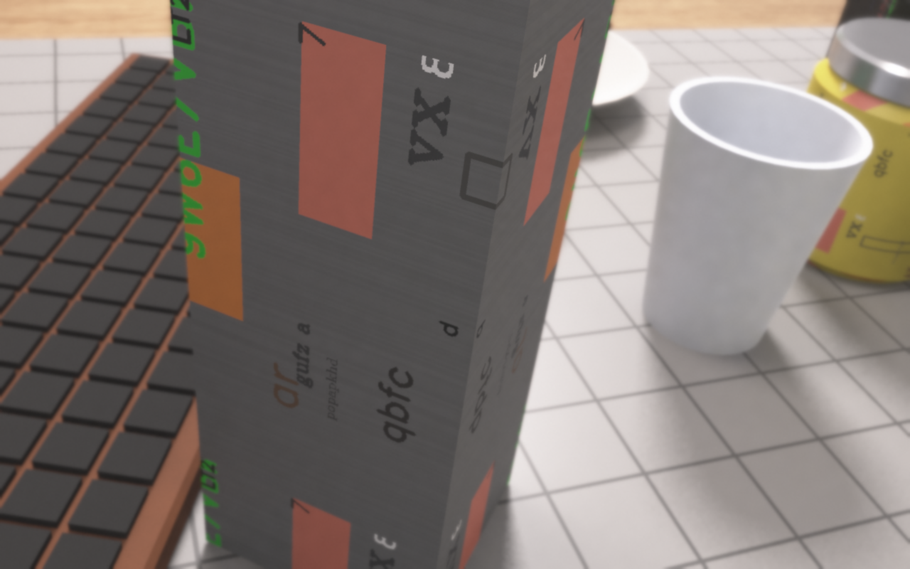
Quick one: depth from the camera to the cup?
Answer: 31.8 cm
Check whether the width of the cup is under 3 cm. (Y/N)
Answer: N
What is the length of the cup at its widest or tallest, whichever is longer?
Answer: 10.6 cm
